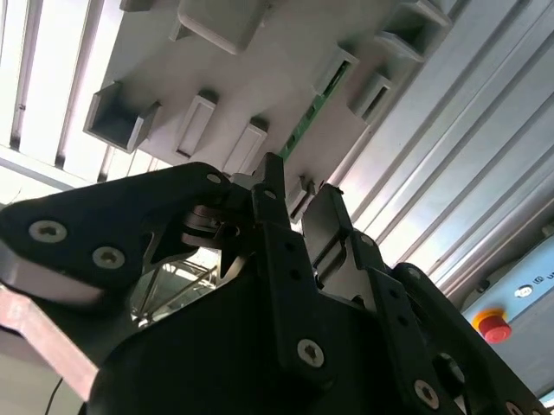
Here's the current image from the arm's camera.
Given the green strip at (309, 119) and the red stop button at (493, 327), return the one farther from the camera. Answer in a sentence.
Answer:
Between the green strip at (309, 119) and the red stop button at (493, 327), the greater distance from the camera belongs to the red stop button.
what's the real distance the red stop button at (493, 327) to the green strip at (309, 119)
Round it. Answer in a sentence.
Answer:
From the red stop button at (493, 327) to the green strip at (309, 119) it is 29 centimeters.
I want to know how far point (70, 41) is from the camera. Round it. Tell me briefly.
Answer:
Looking through the camera, point (70, 41) is about 26 centimeters away.
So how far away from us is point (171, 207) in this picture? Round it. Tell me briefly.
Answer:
Along the camera's viewing axis, point (171, 207) is 10 centimeters out.
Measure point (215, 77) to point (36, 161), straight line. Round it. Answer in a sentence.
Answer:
A straight line from point (215, 77) to point (36, 161) would be 19 centimeters long.
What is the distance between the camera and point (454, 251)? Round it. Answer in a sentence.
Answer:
The estimated depth of point (454, 251) from the camera is 37 centimeters.
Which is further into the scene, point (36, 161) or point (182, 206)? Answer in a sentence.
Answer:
Seen from the camera, of point (36, 161) and point (182, 206) the further one is point (36, 161).
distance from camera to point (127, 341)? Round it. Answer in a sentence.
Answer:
From the viewpoint of this photo, point (127, 341) is 6 centimeters away.
